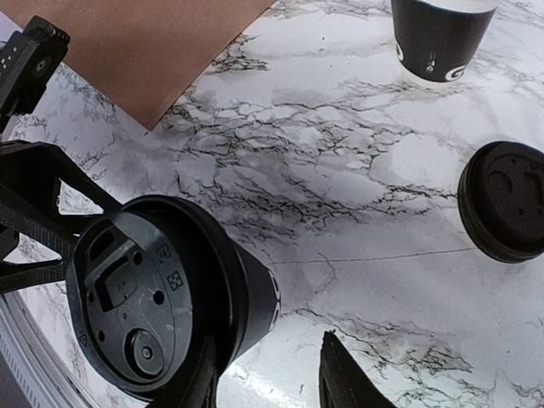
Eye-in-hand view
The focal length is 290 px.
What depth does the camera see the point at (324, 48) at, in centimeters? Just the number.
25.6
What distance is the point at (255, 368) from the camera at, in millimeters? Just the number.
190
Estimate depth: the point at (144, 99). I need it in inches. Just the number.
10.5
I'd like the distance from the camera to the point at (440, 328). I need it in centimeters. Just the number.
16.0
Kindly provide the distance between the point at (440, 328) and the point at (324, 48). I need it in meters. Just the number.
0.261
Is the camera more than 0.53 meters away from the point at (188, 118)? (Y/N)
N
